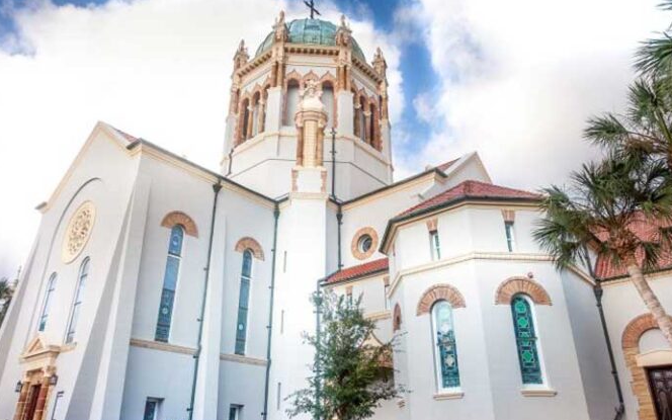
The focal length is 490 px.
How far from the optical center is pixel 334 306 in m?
16.7

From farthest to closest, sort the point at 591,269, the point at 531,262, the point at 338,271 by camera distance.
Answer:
1. the point at 338,271
2. the point at 591,269
3. the point at 531,262

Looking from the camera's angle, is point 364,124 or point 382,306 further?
point 364,124

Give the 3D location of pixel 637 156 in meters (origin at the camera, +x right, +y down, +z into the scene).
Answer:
(7.05, -1.26, 11.54)

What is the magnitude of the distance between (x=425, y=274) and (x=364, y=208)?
8.67 m

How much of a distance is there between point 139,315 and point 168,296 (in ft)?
4.69

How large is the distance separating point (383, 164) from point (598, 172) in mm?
17636

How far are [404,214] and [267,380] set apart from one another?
8.91 metres

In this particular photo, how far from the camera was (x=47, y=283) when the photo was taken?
20542 mm

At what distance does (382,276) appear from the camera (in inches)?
749

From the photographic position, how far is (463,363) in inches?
521

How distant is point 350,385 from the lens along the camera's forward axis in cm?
1421

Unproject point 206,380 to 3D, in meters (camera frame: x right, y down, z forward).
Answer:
(-4.50, 5.93, 17.22)

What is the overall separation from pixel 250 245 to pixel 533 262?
1197 cm

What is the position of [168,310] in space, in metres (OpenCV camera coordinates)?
(-6.02, 3.60, 17.73)

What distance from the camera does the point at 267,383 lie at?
19.6m

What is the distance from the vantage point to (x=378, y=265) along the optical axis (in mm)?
19757

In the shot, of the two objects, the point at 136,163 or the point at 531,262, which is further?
the point at 136,163

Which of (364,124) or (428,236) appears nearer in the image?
(428,236)

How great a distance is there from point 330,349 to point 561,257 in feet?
23.0

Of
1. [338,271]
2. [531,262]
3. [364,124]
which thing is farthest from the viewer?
[364,124]

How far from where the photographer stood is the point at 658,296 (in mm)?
15517

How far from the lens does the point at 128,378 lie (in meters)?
15.7
